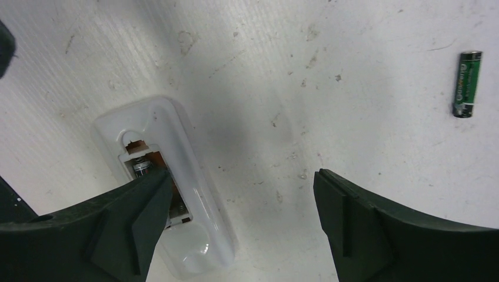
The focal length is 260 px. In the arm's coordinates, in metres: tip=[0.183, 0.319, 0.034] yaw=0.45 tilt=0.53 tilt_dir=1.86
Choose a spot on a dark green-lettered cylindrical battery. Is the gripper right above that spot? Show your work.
Dark green-lettered cylindrical battery: pixel (470, 59)
Going straight down, the gripper lands at: (239, 154)
Gap right in the picture ≈ 0.145 m
Gap up in the picture ≈ 0.063 m
Picture right, in the arm's axes = (cos(yaw), sin(yaw)) = (cos(0.45), sin(0.45)) = (0.900, 0.435)
Picture up, in the arm's axes = (-sin(yaw), cos(yaw)) = (-0.435, 0.900)
Move = gap right × picture right + gap up × picture up = 0.145 × (0.900, 0.435) + 0.063 × (-0.435, 0.900) = (0.103, 0.120) m
Goal = tip + move = (0.183, 0.319) + (0.103, 0.120) = (0.286, 0.439) m
Distance to move = √(0.103² + 0.120²) = 0.158 m
Lined up (within 0.02 m)? 0.158 ≥ 0.02, so no
